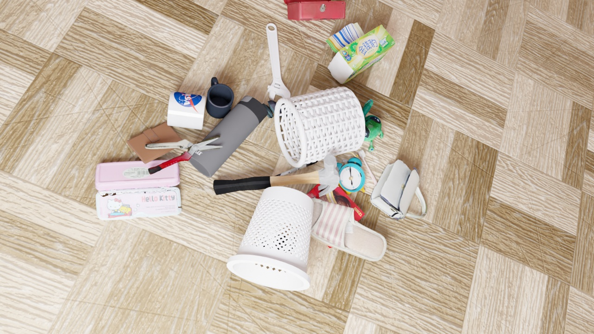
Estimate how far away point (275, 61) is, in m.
1.27
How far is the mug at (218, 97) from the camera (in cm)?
117.4
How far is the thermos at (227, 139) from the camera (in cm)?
114.9
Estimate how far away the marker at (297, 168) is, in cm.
120.7
